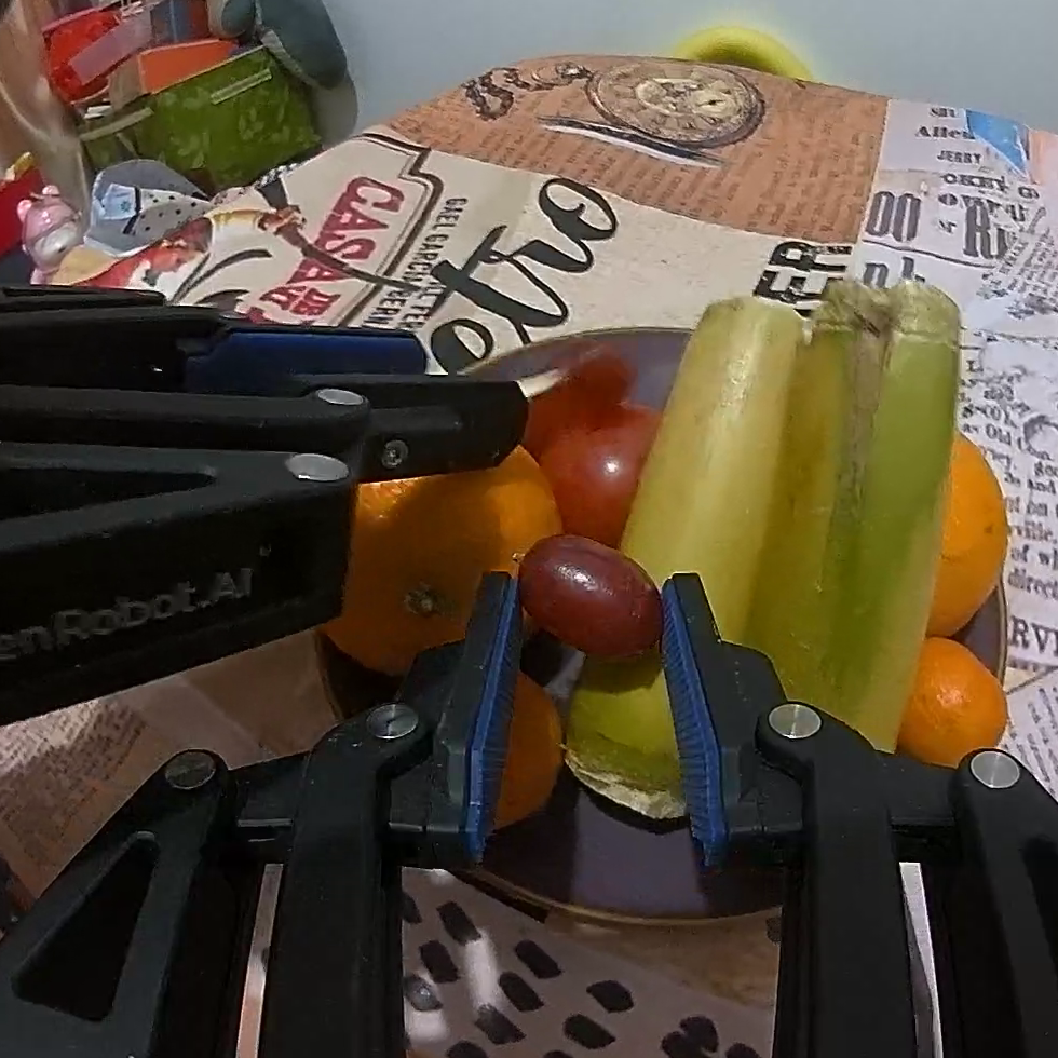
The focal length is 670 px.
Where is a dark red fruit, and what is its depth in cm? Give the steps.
Location: (594, 598)
Edge pixels: (566, 644), (616, 551)
Span in pixels = √((616 - 566)² + (644 - 551)²) = 106 px
Physical span ≈ 1.9 cm
Distance from the camera = focal length × physical span / span in pixels = 670 × 1.9 / 106 = 12.0 cm
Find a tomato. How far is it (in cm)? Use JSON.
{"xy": [594, 466], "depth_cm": 16.5}
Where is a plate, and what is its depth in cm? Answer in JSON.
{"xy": [582, 856], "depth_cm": 12.7}
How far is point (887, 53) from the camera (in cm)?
94.9
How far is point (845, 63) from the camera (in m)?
0.995
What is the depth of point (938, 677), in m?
0.124
